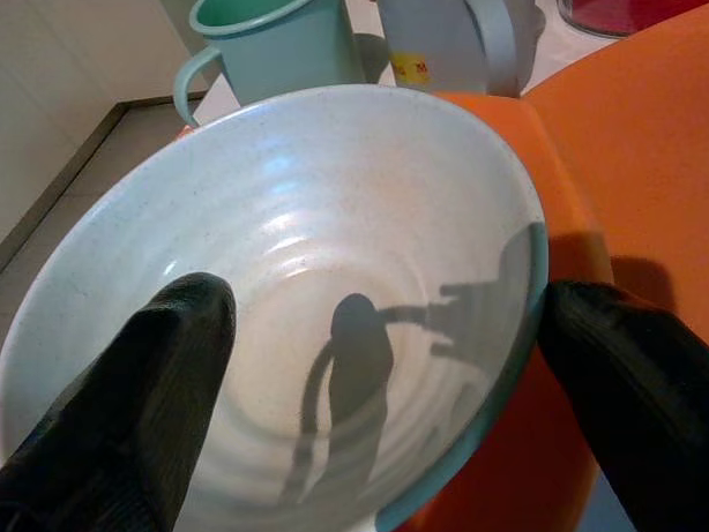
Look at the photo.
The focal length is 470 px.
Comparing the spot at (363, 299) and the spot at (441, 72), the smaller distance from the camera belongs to the spot at (363, 299).
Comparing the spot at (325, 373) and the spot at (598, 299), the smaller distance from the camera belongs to the spot at (598, 299).
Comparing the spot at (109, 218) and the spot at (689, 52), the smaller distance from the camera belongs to the spot at (109, 218).
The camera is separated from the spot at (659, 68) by 8 in.
